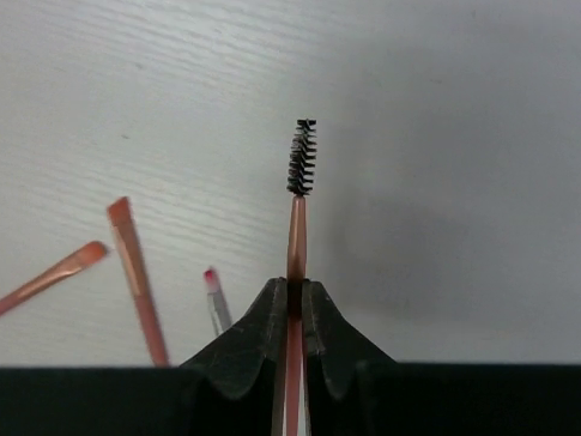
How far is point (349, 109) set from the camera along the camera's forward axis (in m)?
0.164

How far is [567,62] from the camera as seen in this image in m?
0.156

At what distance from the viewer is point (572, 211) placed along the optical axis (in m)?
0.170

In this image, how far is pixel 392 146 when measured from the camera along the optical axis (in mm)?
167

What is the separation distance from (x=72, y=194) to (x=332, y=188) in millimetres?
98

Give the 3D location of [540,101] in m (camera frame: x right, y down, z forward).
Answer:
(0.086, -0.040, 0.160)

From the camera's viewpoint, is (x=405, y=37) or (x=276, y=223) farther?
(x=276, y=223)

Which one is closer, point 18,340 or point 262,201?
point 262,201

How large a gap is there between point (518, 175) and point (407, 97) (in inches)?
1.93

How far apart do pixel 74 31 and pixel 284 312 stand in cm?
12.0

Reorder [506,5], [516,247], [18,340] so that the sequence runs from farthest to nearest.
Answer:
[18,340], [516,247], [506,5]

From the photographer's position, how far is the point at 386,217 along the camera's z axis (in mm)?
174

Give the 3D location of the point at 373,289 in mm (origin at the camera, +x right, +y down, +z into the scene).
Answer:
(32, 28, 183)

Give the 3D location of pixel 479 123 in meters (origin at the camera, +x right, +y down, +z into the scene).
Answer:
(0.066, -0.033, 0.163)

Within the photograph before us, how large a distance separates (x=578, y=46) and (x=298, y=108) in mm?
95

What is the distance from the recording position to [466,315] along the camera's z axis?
184 mm

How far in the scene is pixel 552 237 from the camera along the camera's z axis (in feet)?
0.569

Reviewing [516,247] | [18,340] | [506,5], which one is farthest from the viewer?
[18,340]

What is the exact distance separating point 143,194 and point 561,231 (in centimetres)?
15.6

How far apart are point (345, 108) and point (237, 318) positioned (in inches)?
3.60

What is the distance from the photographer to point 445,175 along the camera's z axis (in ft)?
0.554

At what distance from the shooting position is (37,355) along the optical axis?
198mm

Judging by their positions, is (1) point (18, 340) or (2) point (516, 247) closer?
(2) point (516, 247)
